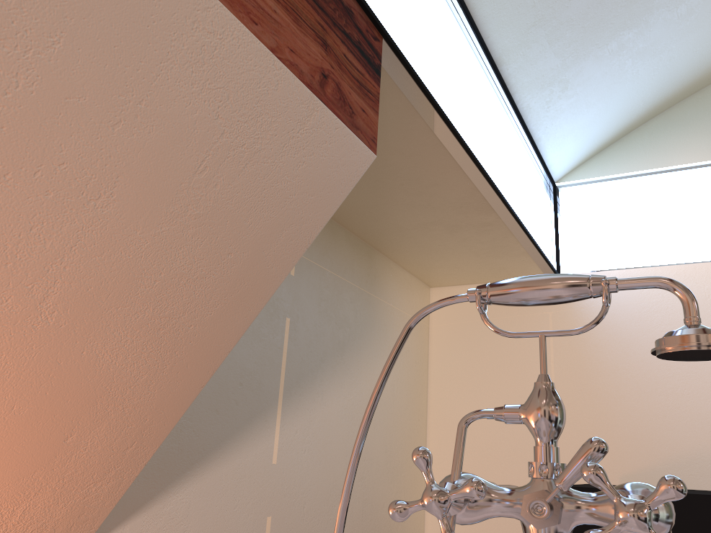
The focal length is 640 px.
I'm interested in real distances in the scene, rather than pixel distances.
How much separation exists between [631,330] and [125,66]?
123 inches

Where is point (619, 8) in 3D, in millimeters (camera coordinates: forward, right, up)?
(2935, 1190, 1166)

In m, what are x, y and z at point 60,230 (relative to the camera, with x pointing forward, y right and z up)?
(1.10, -0.51, 0.06)

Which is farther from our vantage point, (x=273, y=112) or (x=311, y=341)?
(x=311, y=341)

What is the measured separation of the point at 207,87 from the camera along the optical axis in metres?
1.16

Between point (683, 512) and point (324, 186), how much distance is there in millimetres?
1707

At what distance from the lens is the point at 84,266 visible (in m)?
1.17

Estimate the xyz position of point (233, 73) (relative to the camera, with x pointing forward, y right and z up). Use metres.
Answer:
(1.19, -0.22, 0.35)

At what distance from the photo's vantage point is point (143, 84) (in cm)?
108

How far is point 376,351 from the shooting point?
330cm

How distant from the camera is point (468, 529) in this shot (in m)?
3.54

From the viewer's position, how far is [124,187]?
45.1 inches

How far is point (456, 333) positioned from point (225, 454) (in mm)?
2061

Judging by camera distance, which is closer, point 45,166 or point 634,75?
point 45,166

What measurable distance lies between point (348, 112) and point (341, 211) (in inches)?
56.5

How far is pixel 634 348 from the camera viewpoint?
11.2ft

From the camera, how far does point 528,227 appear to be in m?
3.35

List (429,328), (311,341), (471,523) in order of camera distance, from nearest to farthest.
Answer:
(471,523)
(311,341)
(429,328)

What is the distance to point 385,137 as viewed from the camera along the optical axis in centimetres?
226

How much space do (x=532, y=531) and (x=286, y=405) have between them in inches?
80.1

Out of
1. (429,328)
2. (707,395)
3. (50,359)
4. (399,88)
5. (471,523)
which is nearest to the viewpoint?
(471,523)

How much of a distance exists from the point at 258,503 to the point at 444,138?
1.48 meters

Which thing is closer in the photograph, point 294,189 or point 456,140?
point 294,189
